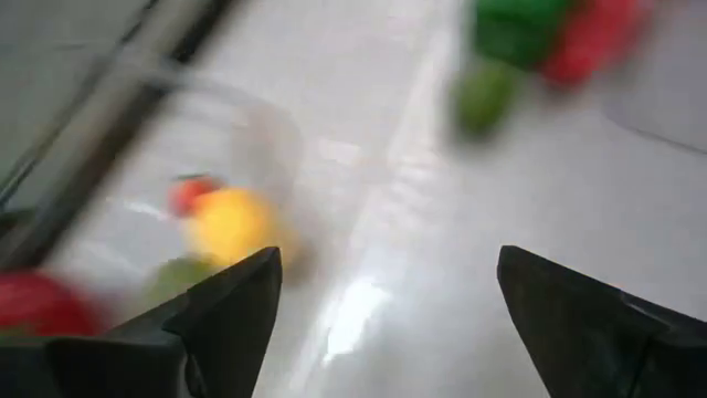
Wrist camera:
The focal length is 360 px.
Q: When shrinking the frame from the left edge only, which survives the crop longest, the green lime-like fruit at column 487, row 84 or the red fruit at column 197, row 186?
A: The green lime-like fruit
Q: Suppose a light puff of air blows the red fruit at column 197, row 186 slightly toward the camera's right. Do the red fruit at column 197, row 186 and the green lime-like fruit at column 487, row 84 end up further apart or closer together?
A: Closer together
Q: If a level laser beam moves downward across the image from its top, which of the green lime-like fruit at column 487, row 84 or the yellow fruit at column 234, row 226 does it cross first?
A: The green lime-like fruit
